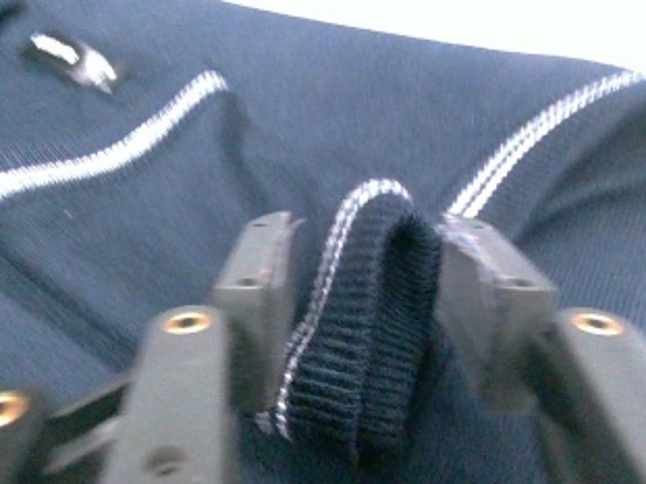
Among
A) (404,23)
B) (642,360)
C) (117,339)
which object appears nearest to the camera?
(642,360)

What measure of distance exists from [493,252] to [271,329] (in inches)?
1.76

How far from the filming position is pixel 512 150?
0.137m

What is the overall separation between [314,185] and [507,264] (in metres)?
0.092

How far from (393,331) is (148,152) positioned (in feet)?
0.405

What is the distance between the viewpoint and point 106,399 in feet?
0.221

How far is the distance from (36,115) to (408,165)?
6.41 inches

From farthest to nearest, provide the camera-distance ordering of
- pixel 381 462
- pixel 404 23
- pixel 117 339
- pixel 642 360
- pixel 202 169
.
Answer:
1. pixel 404 23
2. pixel 202 169
3. pixel 117 339
4. pixel 381 462
5. pixel 642 360

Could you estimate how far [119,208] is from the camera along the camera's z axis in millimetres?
163

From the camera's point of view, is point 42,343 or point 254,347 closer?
point 254,347

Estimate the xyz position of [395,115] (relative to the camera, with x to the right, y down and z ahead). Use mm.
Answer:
(27, -48, 169)

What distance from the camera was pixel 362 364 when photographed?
97 mm

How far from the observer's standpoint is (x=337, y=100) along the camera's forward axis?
18.0 centimetres

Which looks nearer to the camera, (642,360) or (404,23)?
(642,360)

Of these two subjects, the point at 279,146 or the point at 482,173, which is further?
the point at 279,146

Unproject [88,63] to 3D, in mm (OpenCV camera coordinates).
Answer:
(-110, -84, 212)

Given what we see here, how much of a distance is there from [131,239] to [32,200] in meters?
0.045

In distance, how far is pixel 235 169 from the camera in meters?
0.169

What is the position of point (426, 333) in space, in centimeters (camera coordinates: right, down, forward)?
(2.5, 2.2, 11.0)

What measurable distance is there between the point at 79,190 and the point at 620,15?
0.268m

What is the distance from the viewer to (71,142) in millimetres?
185

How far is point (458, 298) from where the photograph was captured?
93mm

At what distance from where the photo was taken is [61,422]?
0.210 ft
